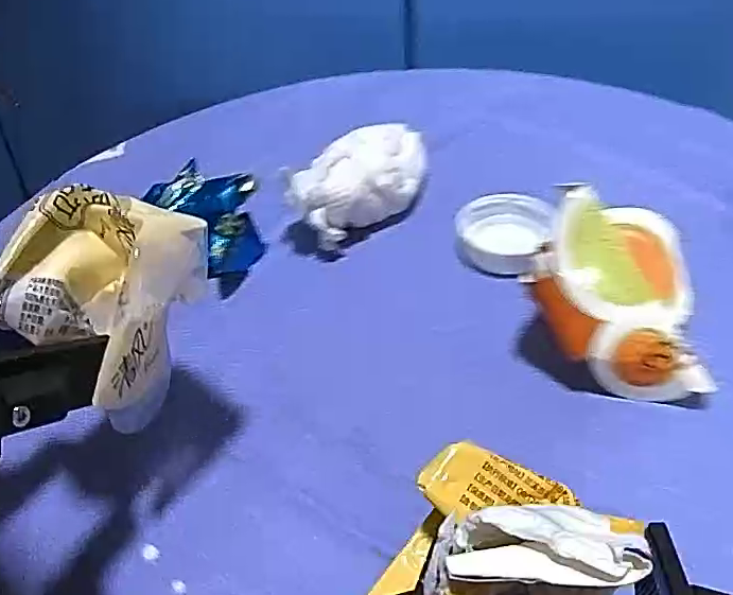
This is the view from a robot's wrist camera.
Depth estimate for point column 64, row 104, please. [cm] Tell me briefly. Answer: I'd estimate 48.5 cm.
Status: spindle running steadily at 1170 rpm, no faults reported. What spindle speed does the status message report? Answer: The spindle is running at 1170 rpm.
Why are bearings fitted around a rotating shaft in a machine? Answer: Bearings support the shaft and reduce friction so it can turn smoothly.
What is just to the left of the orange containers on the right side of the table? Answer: A round white lid
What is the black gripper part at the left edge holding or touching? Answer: A cream-coloured printed wrapper
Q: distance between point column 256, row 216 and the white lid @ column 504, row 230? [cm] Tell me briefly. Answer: I'd say 11.1 cm.
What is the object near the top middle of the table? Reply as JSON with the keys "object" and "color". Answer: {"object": "crumpled wad", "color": "white"}
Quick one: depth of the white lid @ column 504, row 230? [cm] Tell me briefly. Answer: The white lid @ column 504, row 230 sits about 25.1 cm away.
